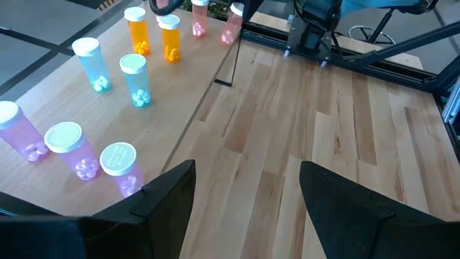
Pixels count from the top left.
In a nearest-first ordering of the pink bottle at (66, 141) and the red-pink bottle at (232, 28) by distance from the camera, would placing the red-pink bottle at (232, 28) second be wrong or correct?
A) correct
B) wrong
A
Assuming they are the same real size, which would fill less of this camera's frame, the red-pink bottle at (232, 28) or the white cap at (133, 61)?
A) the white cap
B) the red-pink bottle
B
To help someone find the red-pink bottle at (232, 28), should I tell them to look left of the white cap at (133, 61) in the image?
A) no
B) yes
A
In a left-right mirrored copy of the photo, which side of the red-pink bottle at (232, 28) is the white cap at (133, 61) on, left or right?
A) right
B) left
A
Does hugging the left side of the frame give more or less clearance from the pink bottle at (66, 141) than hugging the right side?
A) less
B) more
A
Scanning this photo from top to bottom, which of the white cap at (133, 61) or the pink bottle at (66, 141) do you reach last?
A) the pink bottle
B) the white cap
A
